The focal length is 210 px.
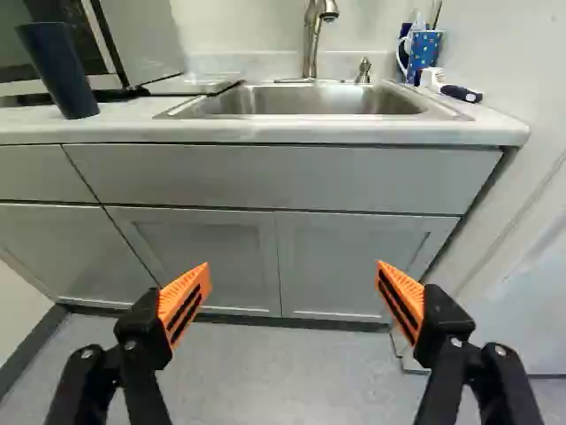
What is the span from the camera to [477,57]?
1.581ft

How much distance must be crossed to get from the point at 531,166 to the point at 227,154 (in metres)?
0.540

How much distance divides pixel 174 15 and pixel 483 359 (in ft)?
3.624

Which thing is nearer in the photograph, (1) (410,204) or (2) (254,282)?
(1) (410,204)

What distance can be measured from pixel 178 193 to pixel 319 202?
1.031 feet

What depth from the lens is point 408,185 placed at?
0.424 metres

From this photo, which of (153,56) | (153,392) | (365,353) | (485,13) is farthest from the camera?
(365,353)

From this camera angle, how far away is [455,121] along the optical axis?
366mm

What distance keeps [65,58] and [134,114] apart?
14.2 centimetres

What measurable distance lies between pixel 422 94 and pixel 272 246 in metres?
0.558

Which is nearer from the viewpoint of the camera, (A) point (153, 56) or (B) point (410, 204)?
(B) point (410, 204)

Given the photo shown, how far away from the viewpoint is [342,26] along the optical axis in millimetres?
697

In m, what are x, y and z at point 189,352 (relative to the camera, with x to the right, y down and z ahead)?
(-0.357, 0.464, 0.742)

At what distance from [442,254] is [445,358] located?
1.879 ft

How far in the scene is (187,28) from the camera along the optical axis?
0.731 metres

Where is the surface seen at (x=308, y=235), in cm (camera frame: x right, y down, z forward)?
(4.2, 3.4, 50.4)

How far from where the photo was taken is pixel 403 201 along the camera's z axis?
447 millimetres

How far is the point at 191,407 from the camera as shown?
2.068 feet

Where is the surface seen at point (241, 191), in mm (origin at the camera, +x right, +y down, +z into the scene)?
(-104, -65, 452)

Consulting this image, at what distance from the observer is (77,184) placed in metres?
0.479

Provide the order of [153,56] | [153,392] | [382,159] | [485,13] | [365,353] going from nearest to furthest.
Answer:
[153,392]
[382,159]
[485,13]
[153,56]
[365,353]

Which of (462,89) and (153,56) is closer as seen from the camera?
(462,89)

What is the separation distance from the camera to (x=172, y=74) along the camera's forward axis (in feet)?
2.247
